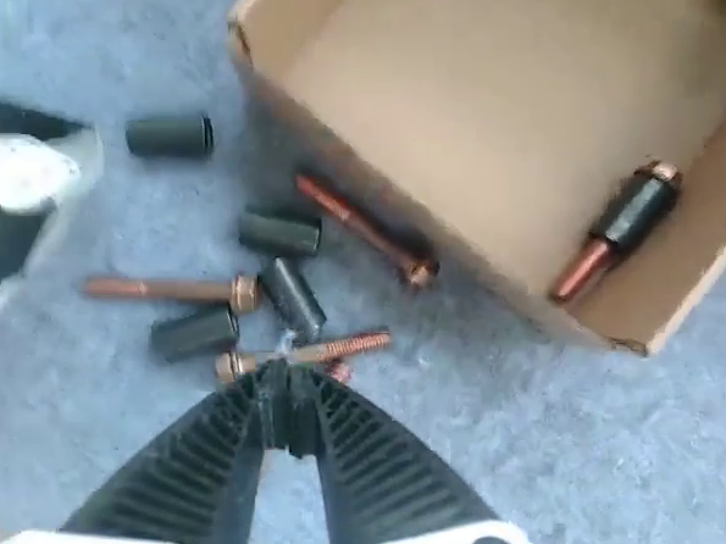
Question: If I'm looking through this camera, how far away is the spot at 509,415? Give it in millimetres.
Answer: roughly 246 mm

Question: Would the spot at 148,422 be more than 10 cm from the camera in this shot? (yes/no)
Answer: yes

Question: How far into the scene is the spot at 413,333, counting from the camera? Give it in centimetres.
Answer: roughly 24.9 cm

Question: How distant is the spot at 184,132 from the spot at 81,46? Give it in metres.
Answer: roughly 0.071 m

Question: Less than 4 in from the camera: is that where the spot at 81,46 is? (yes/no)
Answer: no

